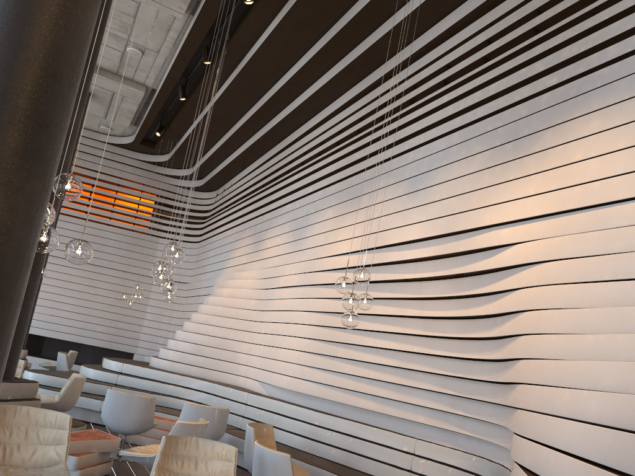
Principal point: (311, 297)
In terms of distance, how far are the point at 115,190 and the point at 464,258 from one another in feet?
37.2

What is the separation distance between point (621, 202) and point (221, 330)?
6744 mm

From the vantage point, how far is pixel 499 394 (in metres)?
4.71

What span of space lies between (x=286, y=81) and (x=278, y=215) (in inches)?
82.1

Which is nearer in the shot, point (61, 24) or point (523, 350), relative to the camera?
point (61, 24)

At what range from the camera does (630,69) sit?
12.1 feet

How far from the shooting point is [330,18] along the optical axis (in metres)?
6.89

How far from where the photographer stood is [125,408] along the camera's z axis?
20.2ft

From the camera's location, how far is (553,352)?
3656 mm

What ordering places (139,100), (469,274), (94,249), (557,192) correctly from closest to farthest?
(557,192), (469,274), (139,100), (94,249)

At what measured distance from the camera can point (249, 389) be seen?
8.44 metres

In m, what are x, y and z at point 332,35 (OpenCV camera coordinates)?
(0.27, -3.33, 6.95)

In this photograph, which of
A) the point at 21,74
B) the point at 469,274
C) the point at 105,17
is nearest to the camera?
the point at 21,74

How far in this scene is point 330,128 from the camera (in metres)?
8.37

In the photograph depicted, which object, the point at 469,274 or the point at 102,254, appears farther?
the point at 102,254

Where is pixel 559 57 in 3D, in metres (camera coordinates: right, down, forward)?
(1.95, -1.88, 4.29)

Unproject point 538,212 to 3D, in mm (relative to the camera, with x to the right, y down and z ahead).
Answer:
(1716, -636, 4124)

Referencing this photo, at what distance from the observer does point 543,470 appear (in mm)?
3135

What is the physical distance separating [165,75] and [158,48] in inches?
25.1

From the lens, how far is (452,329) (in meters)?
5.27

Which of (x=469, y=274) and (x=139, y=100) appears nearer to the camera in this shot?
(x=469, y=274)

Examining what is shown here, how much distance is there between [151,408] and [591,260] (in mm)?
4819

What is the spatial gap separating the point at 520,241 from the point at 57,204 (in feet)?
15.5
